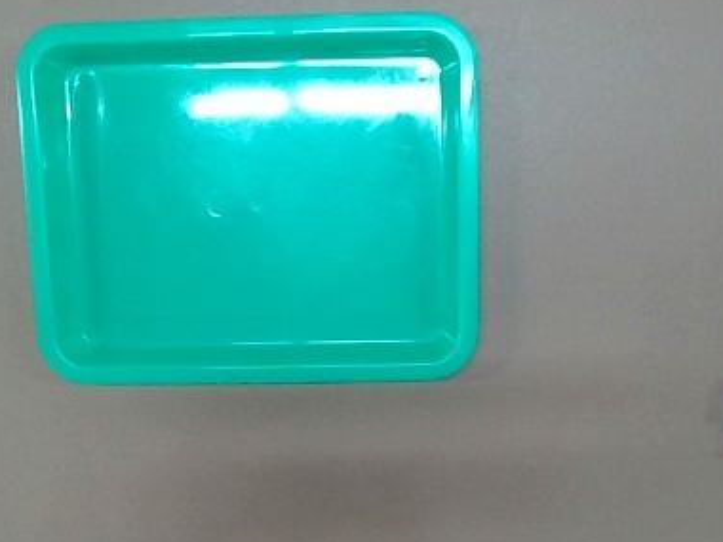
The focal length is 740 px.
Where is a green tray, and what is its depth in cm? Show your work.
Pixel: (254, 198)
Edges: (28, 206), (478, 195)
Size in pixels = sqrt((478 - 28)^2 + (206 - 195)^2) = 450 px
Actual size: about 32.9 cm
Distance = focal length * actual size / size in pixels = 740 * 32.9 / 450 = 54.1 cm
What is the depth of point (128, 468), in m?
0.598
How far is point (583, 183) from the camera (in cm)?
55.6
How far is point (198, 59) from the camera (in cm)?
54.7
